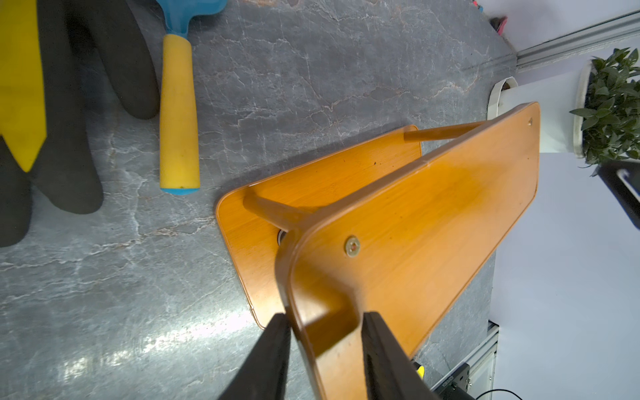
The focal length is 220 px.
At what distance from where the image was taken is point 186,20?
0.523ft

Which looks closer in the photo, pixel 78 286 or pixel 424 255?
pixel 424 255

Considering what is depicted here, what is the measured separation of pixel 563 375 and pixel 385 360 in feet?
2.82

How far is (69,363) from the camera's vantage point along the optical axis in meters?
0.15

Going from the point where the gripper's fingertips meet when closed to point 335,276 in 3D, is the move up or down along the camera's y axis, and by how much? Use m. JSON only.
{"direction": "up", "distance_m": 0.021}

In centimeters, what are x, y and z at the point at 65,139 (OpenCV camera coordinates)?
(-14.1, -3.0, 12.3)

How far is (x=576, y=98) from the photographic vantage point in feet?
1.23

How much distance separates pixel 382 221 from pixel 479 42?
0.53m

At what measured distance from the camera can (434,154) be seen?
0.431 feet

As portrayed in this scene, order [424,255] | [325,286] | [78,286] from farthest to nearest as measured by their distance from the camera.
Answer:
[78,286]
[424,255]
[325,286]

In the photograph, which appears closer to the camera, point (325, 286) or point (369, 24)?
point (325, 286)

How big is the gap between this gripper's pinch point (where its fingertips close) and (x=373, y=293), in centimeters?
2.5

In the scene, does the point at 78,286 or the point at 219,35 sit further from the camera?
the point at 219,35

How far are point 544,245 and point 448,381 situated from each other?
1.326 ft

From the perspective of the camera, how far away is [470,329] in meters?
0.54

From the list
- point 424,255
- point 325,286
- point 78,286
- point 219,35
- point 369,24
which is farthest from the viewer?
point 369,24

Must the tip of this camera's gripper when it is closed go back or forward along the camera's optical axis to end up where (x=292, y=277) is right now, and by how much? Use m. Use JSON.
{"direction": "back", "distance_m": 0.018}

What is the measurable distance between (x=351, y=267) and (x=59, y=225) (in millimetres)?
184

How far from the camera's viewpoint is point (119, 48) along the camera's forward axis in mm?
134

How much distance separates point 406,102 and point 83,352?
0.40 metres

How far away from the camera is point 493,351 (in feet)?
2.18

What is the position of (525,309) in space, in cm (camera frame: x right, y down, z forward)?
(55.7, 28.9, 61.7)

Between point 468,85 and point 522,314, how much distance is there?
23.88 inches

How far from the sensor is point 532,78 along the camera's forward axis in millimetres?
596

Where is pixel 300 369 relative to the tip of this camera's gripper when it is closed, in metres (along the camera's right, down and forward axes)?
(-0.025, 0.135, 0.164)

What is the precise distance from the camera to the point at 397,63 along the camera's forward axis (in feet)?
1.01

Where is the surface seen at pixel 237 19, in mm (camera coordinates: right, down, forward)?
(-72, -140, 189)
